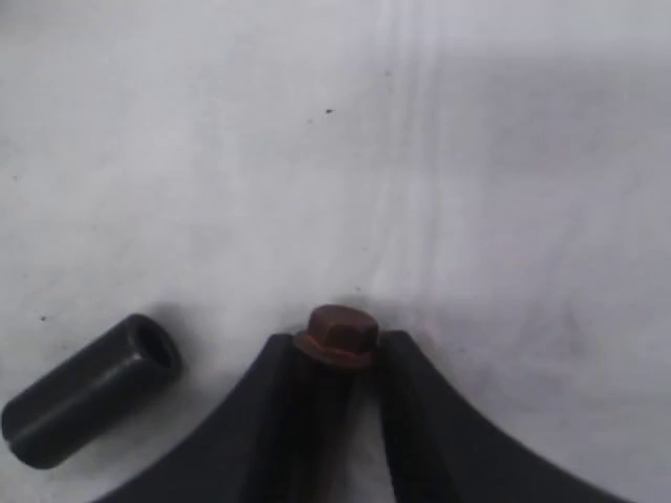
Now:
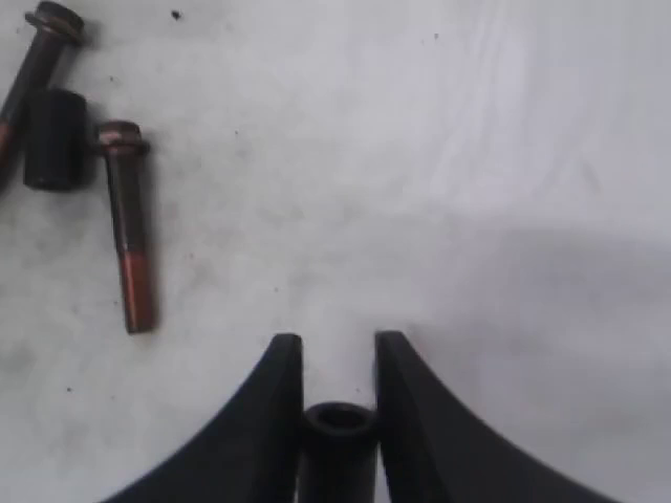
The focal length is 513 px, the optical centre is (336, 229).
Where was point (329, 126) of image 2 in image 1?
[192, 275]
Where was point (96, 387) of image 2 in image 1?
out of view
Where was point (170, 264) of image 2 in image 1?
out of view
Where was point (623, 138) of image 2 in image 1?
[626, 238]
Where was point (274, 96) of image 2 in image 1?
[98, 240]
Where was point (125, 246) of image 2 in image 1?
out of view
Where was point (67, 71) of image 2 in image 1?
out of view
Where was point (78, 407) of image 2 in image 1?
out of view
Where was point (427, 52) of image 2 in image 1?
[325, 137]
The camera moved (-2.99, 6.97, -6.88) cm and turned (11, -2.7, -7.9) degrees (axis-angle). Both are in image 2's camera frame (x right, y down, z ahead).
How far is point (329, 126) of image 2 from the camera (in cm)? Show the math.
Match in image 1: (192, 275)
Lens distortion: small
With the camera's turn undone = (192, 275) rotated by (-11, 2.7, 7.9) degrees = (202, 356)
Disparity in y = 356 - 126 = 230 px
Pixels from centre = 356 - 229 = 127 px
Depth = (focal length * move down - pixels from centre * move ahead) / disparity = (513 * 6.97 - 127 * (-6.88)) / 230 = (3575.61 - (-873.76)) / 230 = 4449.37 / 230 = 19.3 cm
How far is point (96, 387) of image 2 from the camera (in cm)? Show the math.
Match in image 1: out of view, so can't triangulate
Estimated depth ~ 17.9 cm
